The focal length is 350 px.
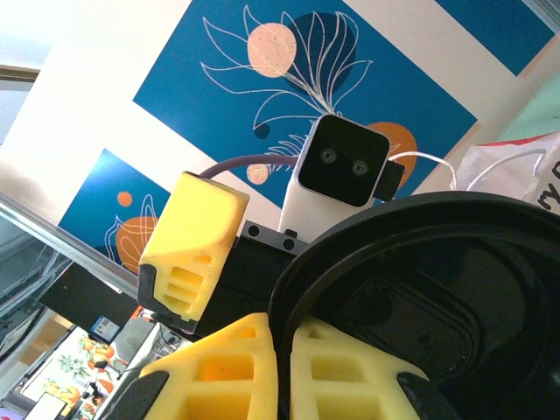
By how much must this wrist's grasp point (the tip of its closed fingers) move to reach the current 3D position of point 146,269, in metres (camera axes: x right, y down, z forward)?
(-0.045, -0.014, 0.019)

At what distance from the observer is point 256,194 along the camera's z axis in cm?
78.9

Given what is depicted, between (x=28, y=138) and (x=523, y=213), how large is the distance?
933 millimetres

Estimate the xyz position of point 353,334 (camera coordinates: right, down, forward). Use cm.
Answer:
(2.1, 3.5, 9.7)

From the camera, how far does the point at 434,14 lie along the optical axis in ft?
2.194

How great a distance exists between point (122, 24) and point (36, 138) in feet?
1.047

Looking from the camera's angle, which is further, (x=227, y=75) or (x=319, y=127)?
(x=227, y=75)

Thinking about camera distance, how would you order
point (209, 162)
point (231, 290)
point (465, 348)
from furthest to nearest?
point (209, 162), point (231, 290), point (465, 348)

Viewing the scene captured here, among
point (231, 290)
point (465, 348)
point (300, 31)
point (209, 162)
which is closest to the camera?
point (465, 348)

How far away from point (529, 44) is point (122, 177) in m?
0.903

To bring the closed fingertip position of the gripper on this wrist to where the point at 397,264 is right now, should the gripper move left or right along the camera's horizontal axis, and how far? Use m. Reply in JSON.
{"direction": "right", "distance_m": 0.030}

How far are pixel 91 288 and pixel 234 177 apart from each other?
527mm

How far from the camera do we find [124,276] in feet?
2.724

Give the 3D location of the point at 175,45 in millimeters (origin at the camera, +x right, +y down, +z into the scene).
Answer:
(-209, -335, 693)

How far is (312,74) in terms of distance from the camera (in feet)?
2.313

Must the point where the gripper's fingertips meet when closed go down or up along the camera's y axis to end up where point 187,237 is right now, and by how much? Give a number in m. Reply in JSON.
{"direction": "up", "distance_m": 0.026}

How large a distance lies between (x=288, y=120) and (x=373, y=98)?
0.183m

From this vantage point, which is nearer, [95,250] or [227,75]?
[227,75]

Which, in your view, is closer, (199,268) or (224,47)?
(199,268)

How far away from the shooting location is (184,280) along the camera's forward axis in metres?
0.110

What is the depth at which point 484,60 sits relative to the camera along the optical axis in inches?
27.32

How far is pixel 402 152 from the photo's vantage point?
75.1 cm

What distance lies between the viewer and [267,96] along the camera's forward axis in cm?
72.0

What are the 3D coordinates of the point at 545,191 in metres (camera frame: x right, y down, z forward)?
(0.239, -0.017, 0.304)

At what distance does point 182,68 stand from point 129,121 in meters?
0.164

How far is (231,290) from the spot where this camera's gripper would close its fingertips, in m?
0.074

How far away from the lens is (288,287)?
0.079 m
